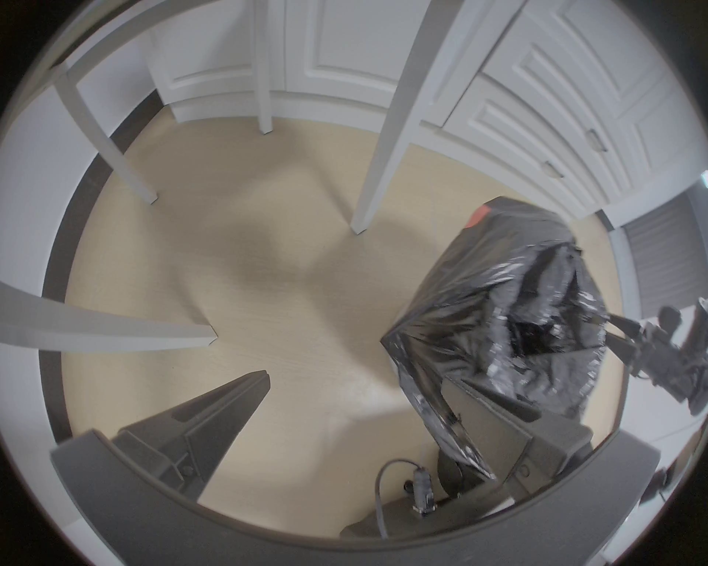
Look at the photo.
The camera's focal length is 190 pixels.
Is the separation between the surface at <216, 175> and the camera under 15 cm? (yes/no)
no
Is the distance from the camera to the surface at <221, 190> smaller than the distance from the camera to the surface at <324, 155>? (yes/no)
yes
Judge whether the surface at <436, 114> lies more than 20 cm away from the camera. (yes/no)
yes
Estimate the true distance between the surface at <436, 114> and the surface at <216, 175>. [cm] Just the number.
53.8
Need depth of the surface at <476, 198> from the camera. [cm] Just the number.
46.0
